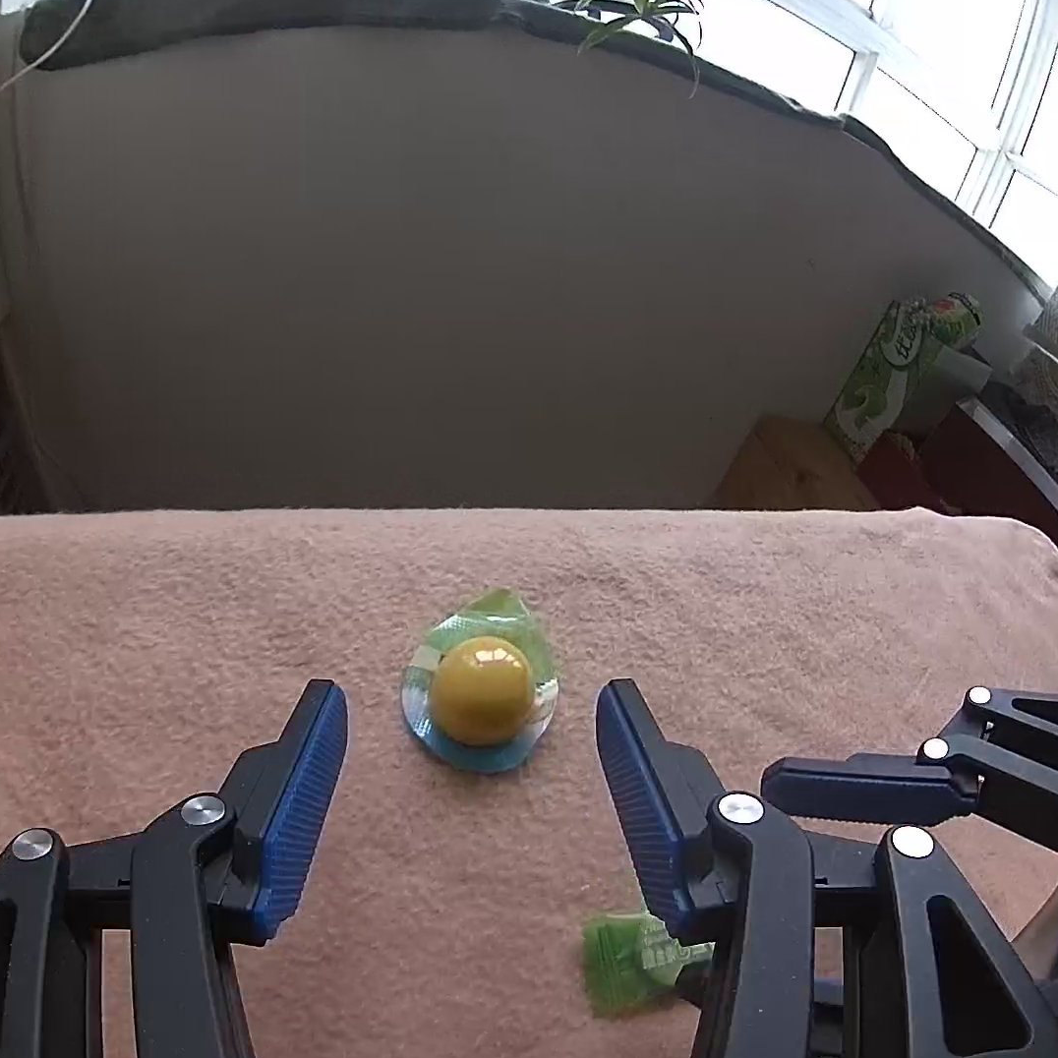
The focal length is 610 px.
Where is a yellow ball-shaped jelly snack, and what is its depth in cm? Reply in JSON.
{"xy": [481, 693], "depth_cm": 14.0}
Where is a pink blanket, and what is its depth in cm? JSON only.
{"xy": [77, 675], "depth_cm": 13.2}
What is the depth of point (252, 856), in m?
0.070
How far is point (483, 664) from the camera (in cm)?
14.4
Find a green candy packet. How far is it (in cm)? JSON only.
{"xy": [633, 960], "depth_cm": 11.2}
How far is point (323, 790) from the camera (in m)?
0.099
